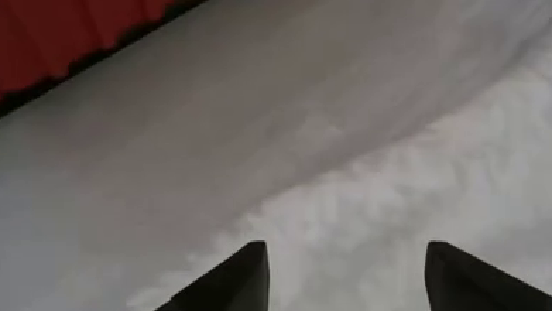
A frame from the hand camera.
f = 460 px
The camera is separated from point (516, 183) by 27.5 cm.
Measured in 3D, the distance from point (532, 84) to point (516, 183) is 8.3 cm.
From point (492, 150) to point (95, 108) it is 24.8 cm.
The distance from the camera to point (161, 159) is 27.0 cm.
